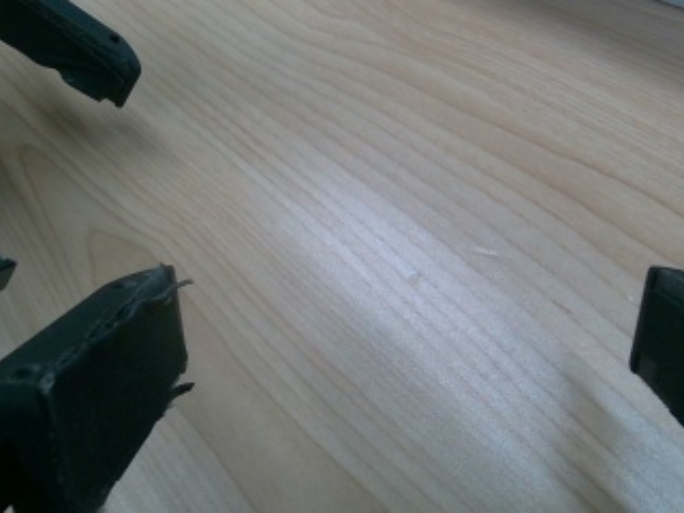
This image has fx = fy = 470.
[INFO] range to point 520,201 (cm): 14
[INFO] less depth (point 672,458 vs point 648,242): point 672,458
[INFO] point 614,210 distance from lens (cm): 13
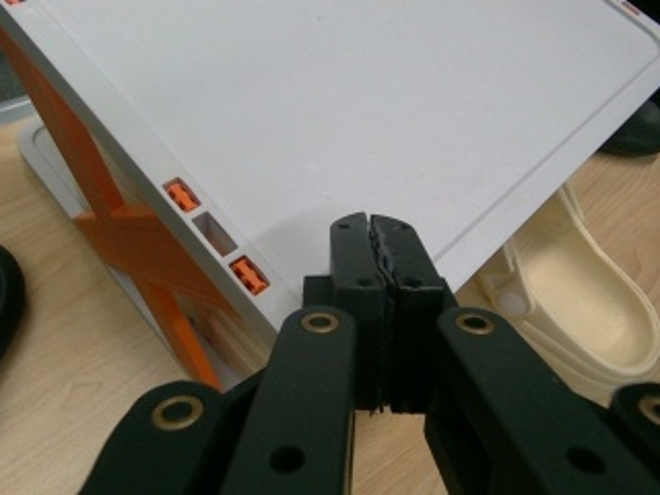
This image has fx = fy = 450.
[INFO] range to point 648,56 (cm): 20
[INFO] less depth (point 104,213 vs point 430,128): point 430,128
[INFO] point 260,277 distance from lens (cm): 10
